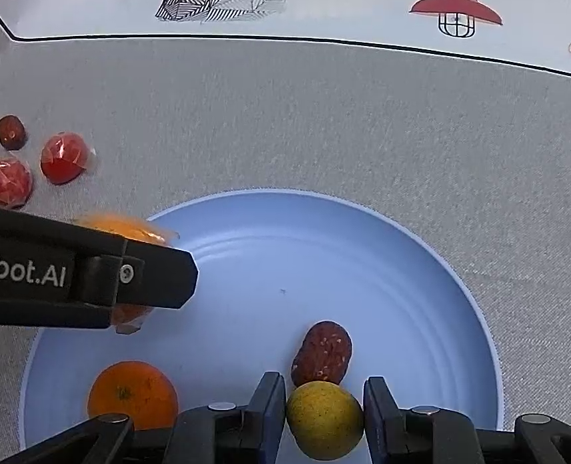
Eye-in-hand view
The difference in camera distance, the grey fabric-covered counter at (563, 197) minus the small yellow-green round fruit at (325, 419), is six inches.
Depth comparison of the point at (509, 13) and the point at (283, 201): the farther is the point at (509, 13).
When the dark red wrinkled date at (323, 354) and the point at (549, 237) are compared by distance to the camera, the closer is the dark red wrinkled date at (323, 354).
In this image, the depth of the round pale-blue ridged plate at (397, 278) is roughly nine inches.
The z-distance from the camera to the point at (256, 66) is fourteen inches.
